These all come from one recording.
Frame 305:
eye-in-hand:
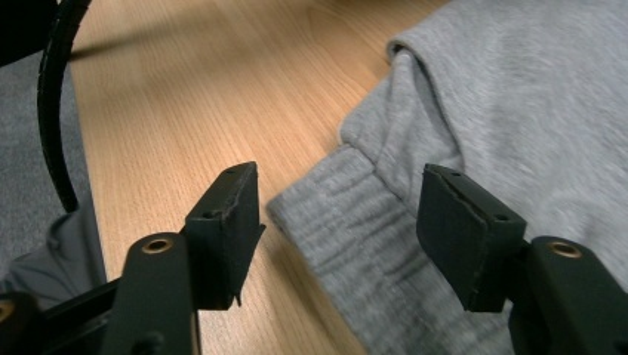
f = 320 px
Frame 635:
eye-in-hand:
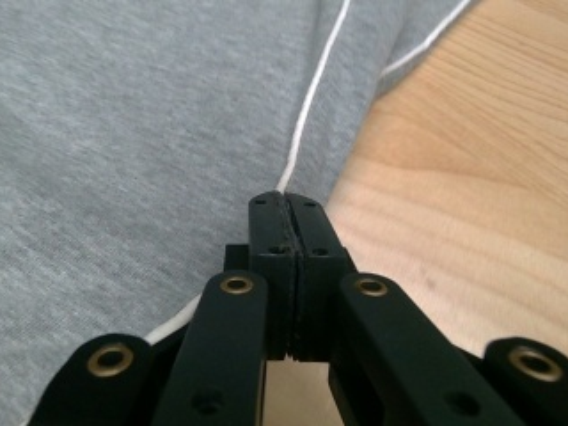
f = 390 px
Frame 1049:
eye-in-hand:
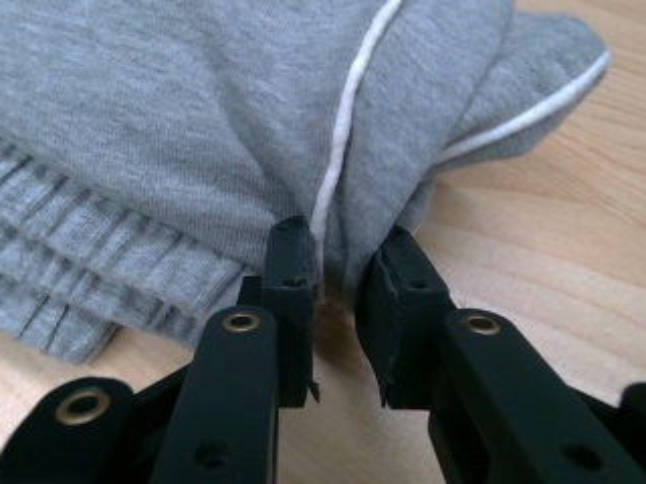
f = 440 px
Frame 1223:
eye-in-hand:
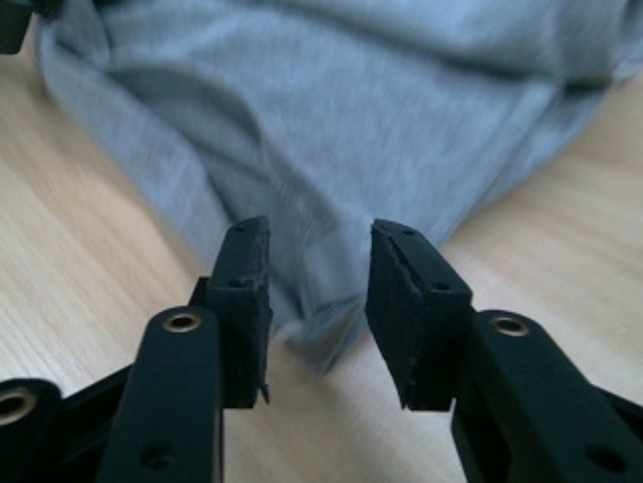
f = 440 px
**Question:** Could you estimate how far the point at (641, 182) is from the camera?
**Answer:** 17.9 centimetres.

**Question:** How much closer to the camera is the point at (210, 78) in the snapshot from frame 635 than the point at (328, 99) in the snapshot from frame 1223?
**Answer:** 2.9 centimetres.

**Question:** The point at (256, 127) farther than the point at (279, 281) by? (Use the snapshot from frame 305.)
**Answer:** 3.7 centimetres.

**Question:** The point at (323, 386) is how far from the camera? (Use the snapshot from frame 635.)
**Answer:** 11.1 centimetres.

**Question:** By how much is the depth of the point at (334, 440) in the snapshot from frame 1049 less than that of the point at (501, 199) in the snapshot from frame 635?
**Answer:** 3.9 centimetres.

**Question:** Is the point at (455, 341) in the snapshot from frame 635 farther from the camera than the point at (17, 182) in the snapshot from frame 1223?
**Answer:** No.

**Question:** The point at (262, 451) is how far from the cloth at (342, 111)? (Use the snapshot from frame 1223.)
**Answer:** 11.9 centimetres.

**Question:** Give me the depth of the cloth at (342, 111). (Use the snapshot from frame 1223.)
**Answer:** 16.6 centimetres.

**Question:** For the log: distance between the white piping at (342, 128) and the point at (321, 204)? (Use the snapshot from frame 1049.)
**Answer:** 1.6 centimetres.

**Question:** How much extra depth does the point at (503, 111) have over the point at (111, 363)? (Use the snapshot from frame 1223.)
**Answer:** 3.5 centimetres.

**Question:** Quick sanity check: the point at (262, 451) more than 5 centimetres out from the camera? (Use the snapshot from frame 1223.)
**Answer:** Yes.

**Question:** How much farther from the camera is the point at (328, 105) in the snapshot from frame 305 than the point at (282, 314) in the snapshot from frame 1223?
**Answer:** 3.8 centimetres.

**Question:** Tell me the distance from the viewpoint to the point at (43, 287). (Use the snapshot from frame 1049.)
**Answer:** 9.1 centimetres.

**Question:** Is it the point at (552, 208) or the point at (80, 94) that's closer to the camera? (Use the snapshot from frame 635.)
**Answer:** The point at (80, 94).

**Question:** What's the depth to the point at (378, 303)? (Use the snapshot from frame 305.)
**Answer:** 8.6 centimetres.

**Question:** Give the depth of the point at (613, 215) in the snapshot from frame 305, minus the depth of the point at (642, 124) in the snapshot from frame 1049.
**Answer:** -5.4 centimetres.

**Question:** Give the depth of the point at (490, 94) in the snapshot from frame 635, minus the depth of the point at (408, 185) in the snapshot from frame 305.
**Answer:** 6.4 centimetres.

